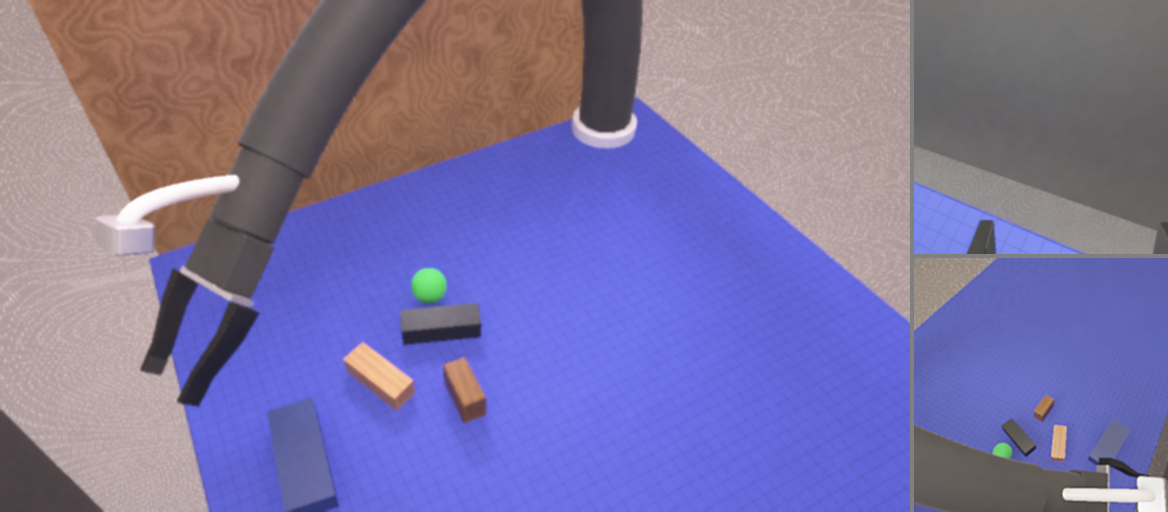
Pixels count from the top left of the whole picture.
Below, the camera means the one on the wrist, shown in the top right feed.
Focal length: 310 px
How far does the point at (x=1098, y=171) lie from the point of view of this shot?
Roughly 80.0 centimeters.
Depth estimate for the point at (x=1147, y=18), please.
That's 33.9 centimeters.
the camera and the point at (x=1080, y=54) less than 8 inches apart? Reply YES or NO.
NO
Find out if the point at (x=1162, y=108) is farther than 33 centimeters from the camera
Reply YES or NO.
YES
